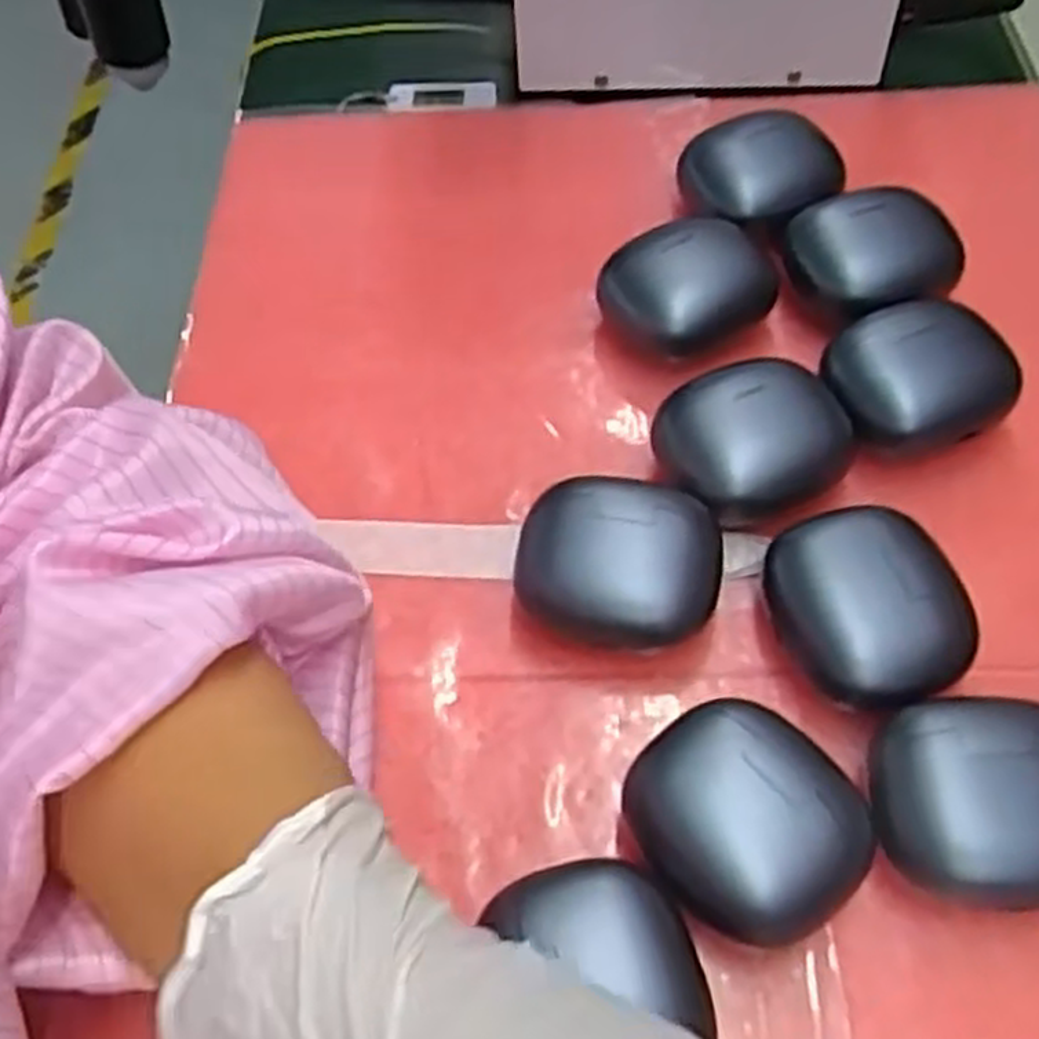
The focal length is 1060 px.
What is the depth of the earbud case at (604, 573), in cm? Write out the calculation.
Endpoints: (513, 566), (722, 565)
Real span: about 6.0 cm
Span in the image = sqrt((722 - 513)^2 + (566 - 565)^2) = 209 px
Distance from the camera = focal length * real span / span in the image = 1060 * 6.0 / 209 = 30.4 cm
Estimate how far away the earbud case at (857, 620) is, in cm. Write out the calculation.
Endpoints: (767, 608), (973, 608)
Real span: about 5.6 cm
Span in the image = 973 - 767 = 206 px
Distance from the camera = focal length * real span / span in the image = 1060 * 5.6 / 206 = 28.8 cm
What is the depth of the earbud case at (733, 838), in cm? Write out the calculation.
Endpoints: (659, 733), (836, 911)
Real span: about 6.2 cm
Span in the image = sqrt((836 - 659)^2 + (911 - 733)^2) = 251 px
Distance from the camera = focal length * real span / span in the image = 1060 * 6.2 / 251 = 26.2 cm
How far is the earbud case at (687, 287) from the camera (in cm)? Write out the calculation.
Endpoints: (612, 327), (756, 245)
Real span: about 5.6 cm
Span in the image = sqrt((756 - 612)^2 + (327 - 245)^2) = 166 px
Distance from the camera = focal length * real span / span in the image = 1060 * 5.6 / 166 = 35.8 cm
